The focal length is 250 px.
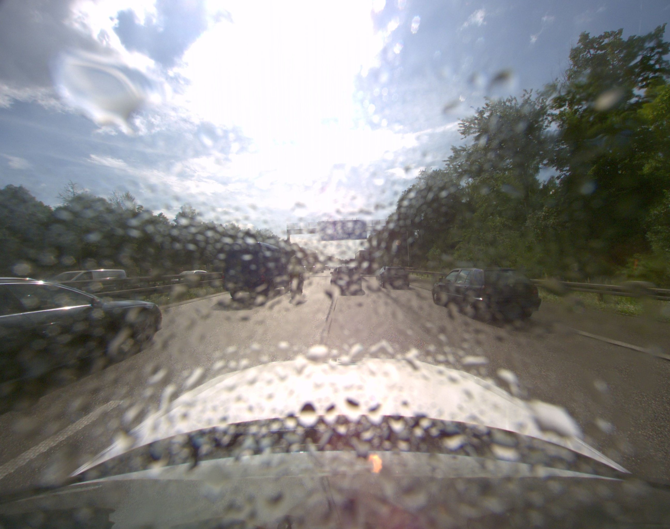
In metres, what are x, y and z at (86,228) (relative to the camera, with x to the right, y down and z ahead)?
(-47.33, -6.32, 46.88)

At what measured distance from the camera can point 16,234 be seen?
4759 cm

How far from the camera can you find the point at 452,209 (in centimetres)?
4809

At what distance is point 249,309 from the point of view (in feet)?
29.0

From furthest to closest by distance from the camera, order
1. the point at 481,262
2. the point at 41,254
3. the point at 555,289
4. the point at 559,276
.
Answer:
1. the point at 41,254
2. the point at 481,262
3. the point at 559,276
4. the point at 555,289

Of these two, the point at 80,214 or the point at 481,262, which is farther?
the point at 80,214

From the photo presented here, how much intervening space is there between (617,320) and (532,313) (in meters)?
2.04

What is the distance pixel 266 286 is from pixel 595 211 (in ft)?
62.5

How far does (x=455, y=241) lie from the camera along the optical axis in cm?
3150

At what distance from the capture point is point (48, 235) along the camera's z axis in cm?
5460

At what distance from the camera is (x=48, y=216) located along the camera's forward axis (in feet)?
179

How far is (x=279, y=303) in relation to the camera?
10163 mm

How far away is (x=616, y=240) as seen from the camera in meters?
12.7

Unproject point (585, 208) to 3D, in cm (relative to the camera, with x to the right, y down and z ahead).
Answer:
(1476, -324, 1504)

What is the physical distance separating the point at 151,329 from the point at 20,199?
7100cm

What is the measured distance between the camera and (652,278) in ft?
31.0

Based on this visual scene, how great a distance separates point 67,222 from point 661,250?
231ft

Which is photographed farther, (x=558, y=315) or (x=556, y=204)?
(x=556, y=204)

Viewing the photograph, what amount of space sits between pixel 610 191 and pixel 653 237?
722cm

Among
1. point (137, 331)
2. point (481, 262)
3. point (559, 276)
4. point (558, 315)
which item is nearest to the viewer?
point (137, 331)

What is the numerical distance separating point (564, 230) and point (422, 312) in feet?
52.0

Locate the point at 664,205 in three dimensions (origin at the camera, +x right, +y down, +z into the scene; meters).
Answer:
(13.64, -2.40, 10.51)

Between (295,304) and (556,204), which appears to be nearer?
(295,304)
